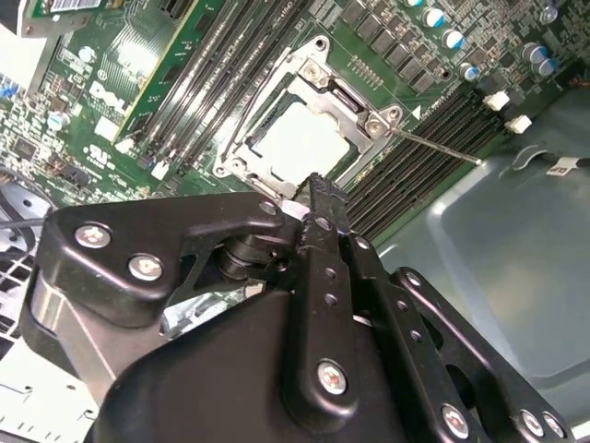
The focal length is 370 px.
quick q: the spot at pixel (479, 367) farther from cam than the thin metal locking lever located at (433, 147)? No.
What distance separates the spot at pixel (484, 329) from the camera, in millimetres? It's about 163 mm away.
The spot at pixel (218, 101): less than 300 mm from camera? Yes.
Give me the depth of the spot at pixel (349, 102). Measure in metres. It's 0.20 m away.
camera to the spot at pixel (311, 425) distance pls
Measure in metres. 0.06 m, roughly.
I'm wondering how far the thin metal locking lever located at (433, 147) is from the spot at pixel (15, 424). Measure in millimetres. Approximately 329 mm.
